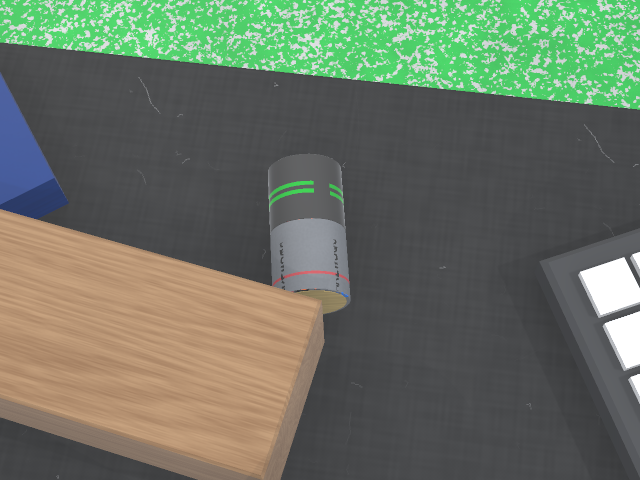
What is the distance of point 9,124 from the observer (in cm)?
35.3

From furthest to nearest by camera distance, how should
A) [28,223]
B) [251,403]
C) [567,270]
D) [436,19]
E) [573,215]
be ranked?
[436,19] → [573,215] → [567,270] → [28,223] → [251,403]

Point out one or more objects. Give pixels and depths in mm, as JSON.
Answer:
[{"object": "battery", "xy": [309, 229], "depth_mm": 328}]

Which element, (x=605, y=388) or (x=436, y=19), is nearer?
(x=605, y=388)

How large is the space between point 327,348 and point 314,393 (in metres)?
0.016

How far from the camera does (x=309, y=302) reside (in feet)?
0.981

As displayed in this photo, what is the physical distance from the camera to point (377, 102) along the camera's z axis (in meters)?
0.377

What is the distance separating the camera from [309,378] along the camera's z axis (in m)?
0.324

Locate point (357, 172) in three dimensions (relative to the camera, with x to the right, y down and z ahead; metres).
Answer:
(0.014, -0.025, 0.365)

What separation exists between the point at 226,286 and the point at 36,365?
61 mm

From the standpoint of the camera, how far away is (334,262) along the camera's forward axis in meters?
0.326

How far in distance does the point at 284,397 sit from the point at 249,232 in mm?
85

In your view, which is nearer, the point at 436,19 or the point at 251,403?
the point at 251,403

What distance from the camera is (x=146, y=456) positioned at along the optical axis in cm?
30.8

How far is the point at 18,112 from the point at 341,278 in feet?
0.433

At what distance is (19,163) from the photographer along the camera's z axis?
13.65 inches

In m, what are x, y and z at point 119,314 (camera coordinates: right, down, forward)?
(-0.060, 0.022, 0.299)

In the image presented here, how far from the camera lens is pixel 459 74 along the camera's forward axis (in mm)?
1157
